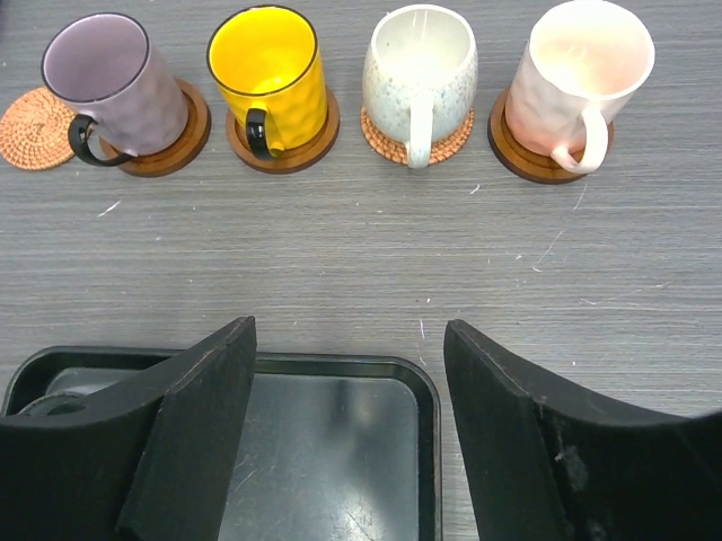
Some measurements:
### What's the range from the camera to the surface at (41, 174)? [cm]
43.3 centimetres

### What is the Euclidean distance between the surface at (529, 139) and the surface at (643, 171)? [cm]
11.3 centimetres

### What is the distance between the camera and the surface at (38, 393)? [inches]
14.3 inches

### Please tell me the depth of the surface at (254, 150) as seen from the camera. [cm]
34.4 centimetres

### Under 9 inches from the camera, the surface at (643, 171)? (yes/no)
no

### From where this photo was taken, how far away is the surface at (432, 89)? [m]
0.326 metres

